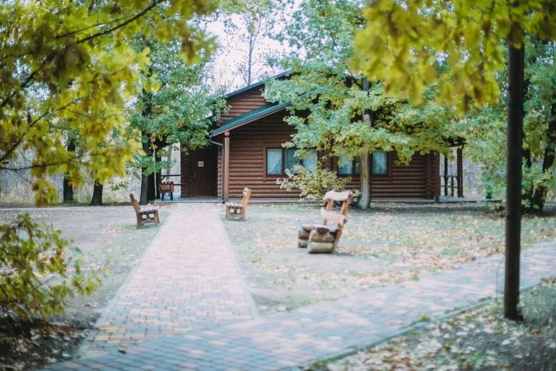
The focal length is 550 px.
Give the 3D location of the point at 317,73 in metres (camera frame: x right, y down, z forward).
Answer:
(1.65, -4.68, 22.98)

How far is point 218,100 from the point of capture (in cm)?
2884

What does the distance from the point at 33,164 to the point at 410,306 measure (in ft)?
14.7

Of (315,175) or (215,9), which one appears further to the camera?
(315,175)

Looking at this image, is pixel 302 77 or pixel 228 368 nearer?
pixel 228 368

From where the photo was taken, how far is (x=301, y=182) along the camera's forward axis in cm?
2425

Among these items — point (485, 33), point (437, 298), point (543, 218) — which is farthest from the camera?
point (543, 218)

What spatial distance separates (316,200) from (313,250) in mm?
16834

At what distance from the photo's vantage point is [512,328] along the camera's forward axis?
18.8 ft

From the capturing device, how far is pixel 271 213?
71.7ft

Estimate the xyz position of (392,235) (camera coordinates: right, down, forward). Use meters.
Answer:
(3.04, 1.33, 14.58)

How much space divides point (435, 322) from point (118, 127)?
155 inches

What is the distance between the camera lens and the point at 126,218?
20828 millimetres

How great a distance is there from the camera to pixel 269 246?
41.0 feet

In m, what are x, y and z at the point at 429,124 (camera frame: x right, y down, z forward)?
(5.98, -2.40, 21.64)

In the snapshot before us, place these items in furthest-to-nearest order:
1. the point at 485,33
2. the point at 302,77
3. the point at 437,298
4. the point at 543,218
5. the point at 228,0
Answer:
the point at 228,0
the point at 302,77
the point at 543,218
the point at 437,298
the point at 485,33

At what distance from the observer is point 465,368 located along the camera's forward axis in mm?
4645

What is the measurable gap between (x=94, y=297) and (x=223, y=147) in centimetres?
1933

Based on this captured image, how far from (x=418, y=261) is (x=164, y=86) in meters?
20.6

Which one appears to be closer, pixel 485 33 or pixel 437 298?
pixel 485 33

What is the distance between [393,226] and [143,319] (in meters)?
12.0

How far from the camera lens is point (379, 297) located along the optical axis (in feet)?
23.2

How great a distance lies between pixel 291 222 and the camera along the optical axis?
1812 centimetres
